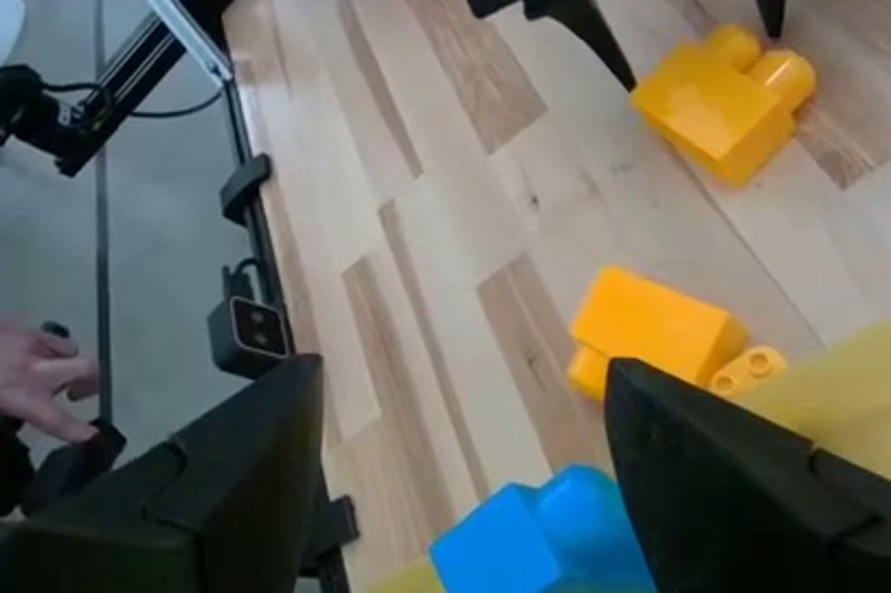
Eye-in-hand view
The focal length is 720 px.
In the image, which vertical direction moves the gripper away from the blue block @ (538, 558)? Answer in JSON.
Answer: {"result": "up"}
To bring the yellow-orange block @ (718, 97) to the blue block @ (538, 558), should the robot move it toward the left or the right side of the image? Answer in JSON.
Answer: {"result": "left"}
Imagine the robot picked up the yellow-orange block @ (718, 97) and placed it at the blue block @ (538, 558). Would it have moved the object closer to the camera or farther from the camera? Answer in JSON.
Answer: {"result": "closer"}
